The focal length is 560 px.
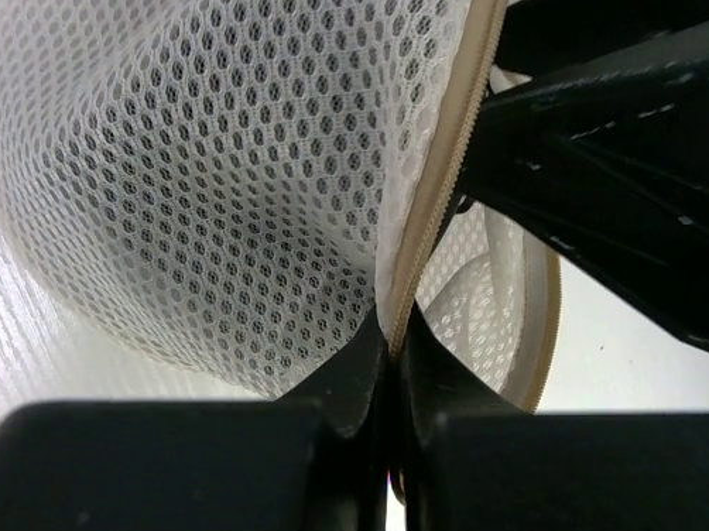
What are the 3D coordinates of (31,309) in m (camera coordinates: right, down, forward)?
(-0.106, 0.014, 0.188)

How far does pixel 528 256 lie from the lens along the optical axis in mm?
191

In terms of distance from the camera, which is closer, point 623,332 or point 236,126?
point 236,126

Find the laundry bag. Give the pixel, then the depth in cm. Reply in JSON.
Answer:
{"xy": [221, 151], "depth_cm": 13.0}

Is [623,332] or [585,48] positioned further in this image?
[623,332]

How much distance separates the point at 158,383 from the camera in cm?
20.9

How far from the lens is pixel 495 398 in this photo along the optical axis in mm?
82

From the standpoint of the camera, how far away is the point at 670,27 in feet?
0.451

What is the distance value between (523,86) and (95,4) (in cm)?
12.5

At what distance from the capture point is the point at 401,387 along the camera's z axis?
0.089m

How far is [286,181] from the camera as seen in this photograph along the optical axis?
0.423 ft

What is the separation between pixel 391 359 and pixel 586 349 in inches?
8.85

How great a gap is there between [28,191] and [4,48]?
0.048 metres

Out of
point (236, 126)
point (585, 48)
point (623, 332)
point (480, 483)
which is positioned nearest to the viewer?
point (480, 483)

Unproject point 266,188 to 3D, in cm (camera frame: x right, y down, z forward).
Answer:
(-2.1, -1.8, 13.2)

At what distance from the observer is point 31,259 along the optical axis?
166 mm

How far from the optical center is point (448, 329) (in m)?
0.175
